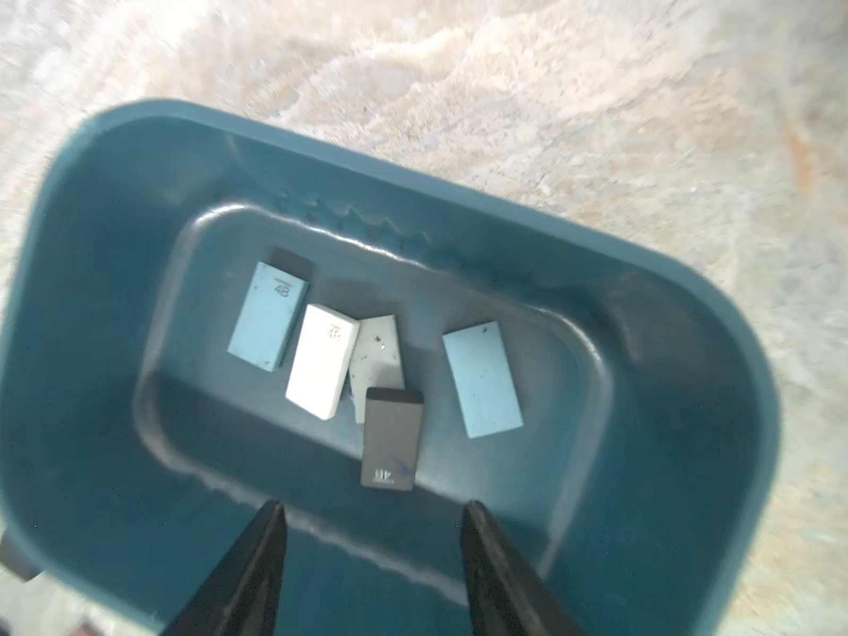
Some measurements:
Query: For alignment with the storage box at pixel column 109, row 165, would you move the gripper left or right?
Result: left
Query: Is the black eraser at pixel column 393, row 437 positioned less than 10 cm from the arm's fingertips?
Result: Yes.
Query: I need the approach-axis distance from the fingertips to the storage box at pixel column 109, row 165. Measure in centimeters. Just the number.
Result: 8.0
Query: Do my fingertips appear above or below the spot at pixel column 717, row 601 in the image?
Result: Above.
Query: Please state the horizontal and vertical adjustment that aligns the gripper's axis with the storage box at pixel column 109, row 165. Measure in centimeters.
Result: 10.1 left; 7.6 up
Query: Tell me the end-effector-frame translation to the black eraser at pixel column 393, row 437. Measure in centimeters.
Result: 0.6 right; 2.6 down; 5.6 forward
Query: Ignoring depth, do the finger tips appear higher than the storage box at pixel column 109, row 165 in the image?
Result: No.
